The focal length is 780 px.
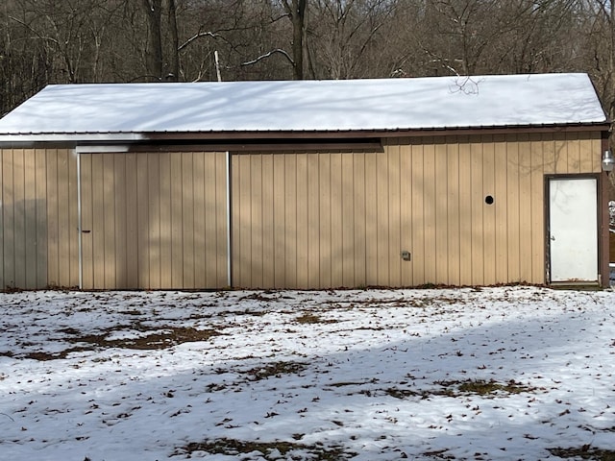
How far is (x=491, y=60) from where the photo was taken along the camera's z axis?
78.5 feet

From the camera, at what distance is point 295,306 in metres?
11.5

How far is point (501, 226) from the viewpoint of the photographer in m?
13.2

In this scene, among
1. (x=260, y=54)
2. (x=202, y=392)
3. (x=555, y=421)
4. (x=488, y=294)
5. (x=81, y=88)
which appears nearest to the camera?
(x=555, y=421)

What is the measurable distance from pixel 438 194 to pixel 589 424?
833 centimetres

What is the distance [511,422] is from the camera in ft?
17.5

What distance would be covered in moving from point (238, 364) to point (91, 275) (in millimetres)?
6879

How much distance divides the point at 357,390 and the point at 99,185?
8.54m

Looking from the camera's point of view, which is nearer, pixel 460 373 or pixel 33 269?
pixel 460 373

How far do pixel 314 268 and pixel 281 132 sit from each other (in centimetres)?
241

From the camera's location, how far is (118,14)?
1013 inches

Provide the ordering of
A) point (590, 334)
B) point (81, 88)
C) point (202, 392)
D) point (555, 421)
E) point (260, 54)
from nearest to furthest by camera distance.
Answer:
point (555, 421) < point (202, 392) < point (590, 334) < point (81, 88) < point (260, 54)

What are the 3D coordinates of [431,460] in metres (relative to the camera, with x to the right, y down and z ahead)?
(0.73, 1.35, 4.58)

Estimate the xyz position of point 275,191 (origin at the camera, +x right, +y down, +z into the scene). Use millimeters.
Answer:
(-558, -674, 13484)

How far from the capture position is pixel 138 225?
13.6 m

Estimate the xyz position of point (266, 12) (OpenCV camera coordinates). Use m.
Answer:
(-1.41, -7.55, 26.89)

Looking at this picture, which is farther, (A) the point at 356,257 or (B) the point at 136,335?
(A) the point at 356,257

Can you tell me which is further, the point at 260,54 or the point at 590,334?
the point at 260,54

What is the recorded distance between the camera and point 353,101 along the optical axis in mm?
14789

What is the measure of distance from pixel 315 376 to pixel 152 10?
1942cm

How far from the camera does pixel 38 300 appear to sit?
40.8 feet

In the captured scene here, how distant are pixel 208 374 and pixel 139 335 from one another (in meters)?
2.48

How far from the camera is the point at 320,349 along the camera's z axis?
324 inches
